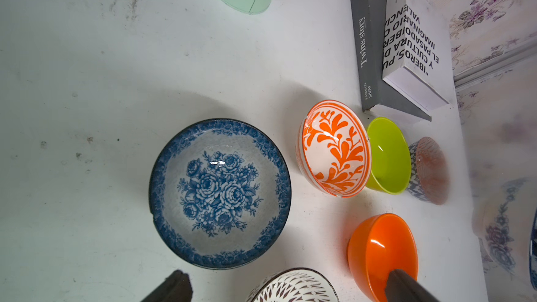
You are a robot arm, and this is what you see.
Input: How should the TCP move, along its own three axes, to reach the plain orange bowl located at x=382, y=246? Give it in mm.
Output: 141 mm to the right, 160 mm down and 164 mm forward
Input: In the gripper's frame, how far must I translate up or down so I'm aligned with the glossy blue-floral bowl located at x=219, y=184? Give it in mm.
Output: 29 mm down
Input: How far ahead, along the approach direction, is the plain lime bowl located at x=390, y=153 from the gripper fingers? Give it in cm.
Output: about 26.2 cm
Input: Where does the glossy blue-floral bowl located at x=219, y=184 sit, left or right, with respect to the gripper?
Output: left
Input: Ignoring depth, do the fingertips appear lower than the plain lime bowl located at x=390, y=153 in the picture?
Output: yes
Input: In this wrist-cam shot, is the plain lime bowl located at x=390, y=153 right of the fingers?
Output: yes
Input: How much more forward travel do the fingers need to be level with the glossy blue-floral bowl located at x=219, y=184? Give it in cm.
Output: about 12.2 cm
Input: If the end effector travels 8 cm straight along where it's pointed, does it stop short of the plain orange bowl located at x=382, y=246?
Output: yes
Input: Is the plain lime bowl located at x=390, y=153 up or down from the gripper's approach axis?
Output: down
